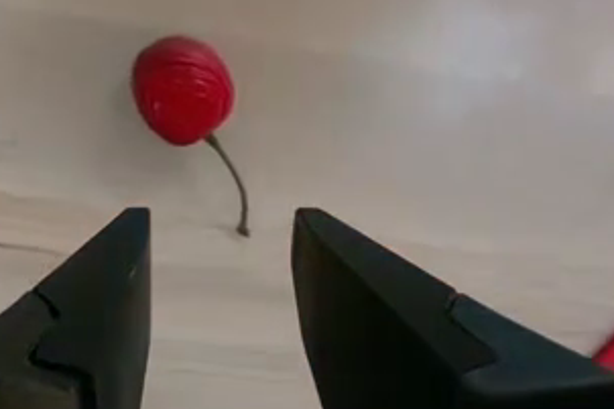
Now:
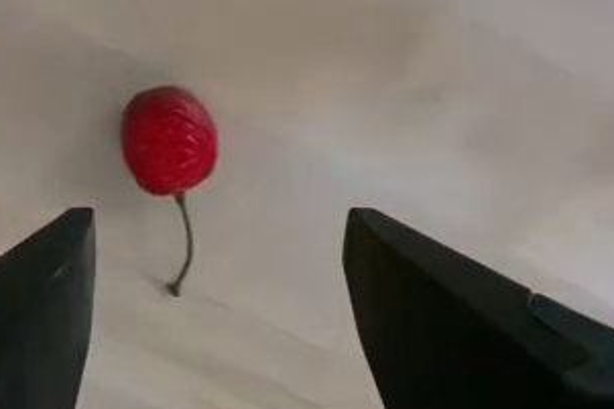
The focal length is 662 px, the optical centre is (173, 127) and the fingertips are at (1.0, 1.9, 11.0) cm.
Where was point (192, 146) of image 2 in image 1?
[205, 88]
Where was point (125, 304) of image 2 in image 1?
[202, 258]
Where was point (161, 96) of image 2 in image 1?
[161, 50]
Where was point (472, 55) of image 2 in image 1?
out of view
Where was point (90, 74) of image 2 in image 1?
[92, 51]
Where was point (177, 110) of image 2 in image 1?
[180, 59]
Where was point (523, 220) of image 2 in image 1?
[582, 54]
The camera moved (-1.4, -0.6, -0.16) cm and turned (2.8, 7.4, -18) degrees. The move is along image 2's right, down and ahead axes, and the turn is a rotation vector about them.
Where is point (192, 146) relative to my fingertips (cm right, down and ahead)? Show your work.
Same point in image 1: (205, 88)
Lens distortion: small
With the camera's turn undone = (205, 88) rotated by (-2.8, -7.4, 18) degrees = (126, 118)
Parallax in x = 126 - 192 = -66 px
Pixels from centre = 126 - 173 = -47 px
Depth = (focal length × move right - pixels from centre × move ahead) / parallax = (662 × (-1.4) - (-47) × (-0.16)) / (-66) = (-926.8 - 7.52) / (-66) = -934.32 / (-66) = 14.2 cm
Right of the camera = (x - centre x) × depth / focal length = (192 - 173) × 14.2 / 662 = 0.4 cm
Down from the camera = (y - centre y) × depth / focal length = (146 - 127) × 14.2 / 662 = 0.4 cm
From the fingertips = (right, down, depth) - fingertips = (0.4, 0.4, 14.2) - (1.0, 1.9, 11.0) = (-0.6, -1.5, 3.2) cm
Between the fingers? no
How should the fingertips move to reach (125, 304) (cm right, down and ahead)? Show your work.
Same point in image 1: (202, 258)
Lens distortion: small
With the camera's turn undone = (202, 258) rotated by (-2.8, -7.4, 18) degrees = (70, 282)
Parallax in x = 70 - 125 = -55 px
Pixels from centre = 70 - 173 = -103 px
Depth = (focal length × move right - pixels from centre × move ahead) / parallax = (662 × (-1.4) - (-103) × (-0.16)) / (-55) = (-926.8 - 16.48) / (-55) = -943.28 / (-55) = 17.2 cm
Right of the camera = (x - centre x) × depth / focal length = (125 - 173) × 17.2 / 662 = -1.2 cm
Down from the camera = (y - centre y) × depth / focal length = (304 - 127) × 17.2 / 662 = 4.6 cm
From the fingertips = (right, down, depth) - fingertips = (-1.2, 4.6, 17.2) - (1.0, 1.9, 11.0) = (-2.2, 2.7, 6.2) cm
Between the fingers? no
